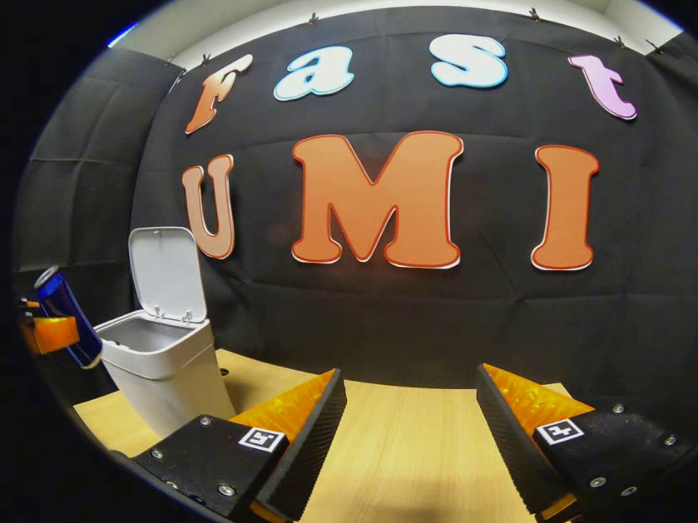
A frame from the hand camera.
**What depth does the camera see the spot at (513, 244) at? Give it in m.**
0.435m

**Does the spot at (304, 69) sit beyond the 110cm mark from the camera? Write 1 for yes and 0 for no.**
0

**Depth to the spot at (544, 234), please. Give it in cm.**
40.9cm

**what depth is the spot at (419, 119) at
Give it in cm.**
45.4cm

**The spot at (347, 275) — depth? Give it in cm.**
56.2cm

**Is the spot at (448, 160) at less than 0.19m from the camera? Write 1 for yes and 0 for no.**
0

